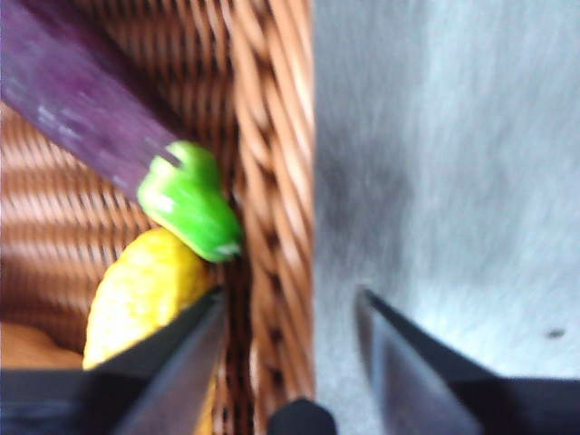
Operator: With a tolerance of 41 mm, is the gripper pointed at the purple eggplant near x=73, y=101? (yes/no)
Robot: No
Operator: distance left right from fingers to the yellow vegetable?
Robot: Left 45 mm
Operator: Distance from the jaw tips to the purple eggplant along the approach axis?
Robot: 6 mm
